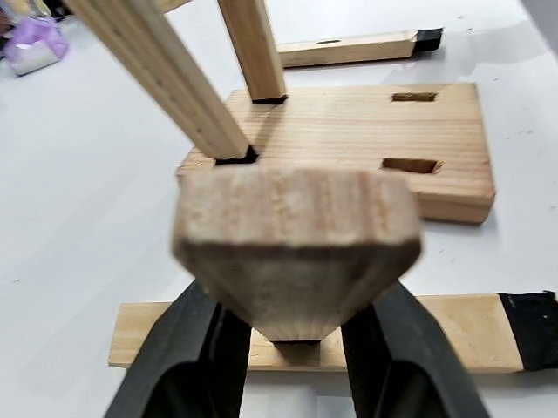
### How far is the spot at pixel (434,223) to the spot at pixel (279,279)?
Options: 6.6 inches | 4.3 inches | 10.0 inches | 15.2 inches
6.6 inches

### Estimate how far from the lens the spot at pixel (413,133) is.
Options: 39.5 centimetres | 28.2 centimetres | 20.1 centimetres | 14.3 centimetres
20.1 centimetres

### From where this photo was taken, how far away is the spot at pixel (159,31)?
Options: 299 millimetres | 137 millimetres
137 millimetres

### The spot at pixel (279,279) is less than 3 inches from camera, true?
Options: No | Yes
Yes

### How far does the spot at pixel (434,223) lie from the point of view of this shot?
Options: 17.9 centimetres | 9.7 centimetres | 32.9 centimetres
17.9 centimetres

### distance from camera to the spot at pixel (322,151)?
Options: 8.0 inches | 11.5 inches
8.0 inches

